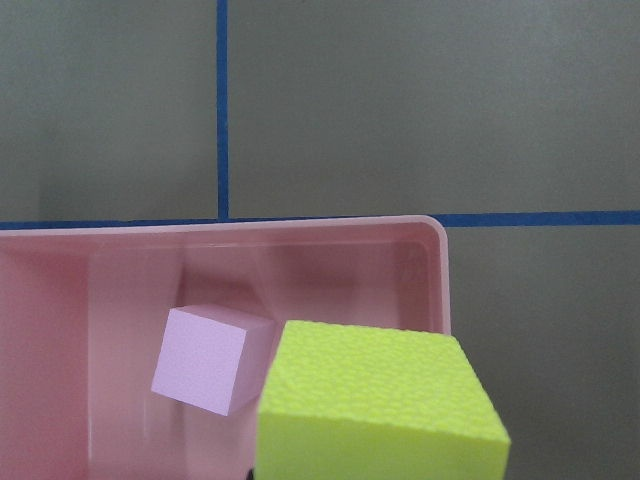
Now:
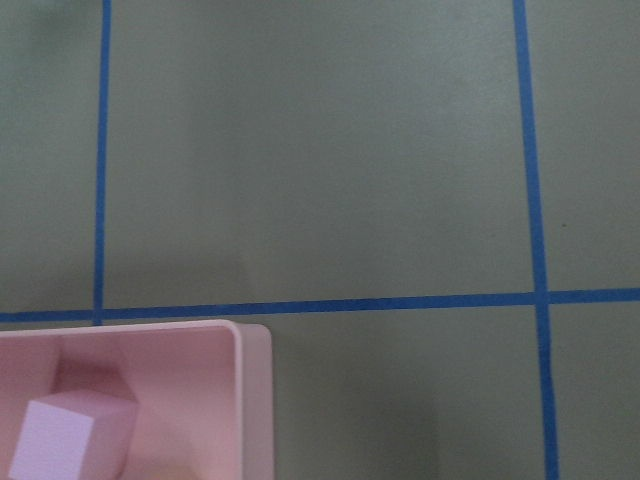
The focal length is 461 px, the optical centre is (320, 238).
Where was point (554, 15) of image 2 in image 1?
out of view
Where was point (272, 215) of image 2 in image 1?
[496, 114]
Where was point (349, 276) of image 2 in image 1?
[600, 179]
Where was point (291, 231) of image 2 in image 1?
[522, 131]
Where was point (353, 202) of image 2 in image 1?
[600, 91]
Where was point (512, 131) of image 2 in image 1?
out of view
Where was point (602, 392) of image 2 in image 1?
out of view
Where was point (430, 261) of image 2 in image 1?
out of view
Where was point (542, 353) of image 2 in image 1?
out of view
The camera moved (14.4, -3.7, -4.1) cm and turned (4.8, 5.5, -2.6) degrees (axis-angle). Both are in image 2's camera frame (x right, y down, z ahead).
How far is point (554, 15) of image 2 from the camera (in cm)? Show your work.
Same point in image 1: out of view, so can't triangulate
Estimated depth ~ 39.0 cm
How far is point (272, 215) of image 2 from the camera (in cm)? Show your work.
Same point in image 1: (496, 114)
Lens distortion: small
Without the rotation = (496, 114) rotated by (-4.8, -5.5, 2.6) degrees = (449, 164)
Disparity in x = 449 - 272 = 177 px
Pixels from centre = 449 - 320 = 129 px
Depth = (focal length * move right - pixels from centre * move ahead) / disparity = (461 * 14.4 - 129 * (-4.1)) / 177 = (6638.4 - (-528.9)) / 177 = 7167.3 / 177 = 40.5 cm
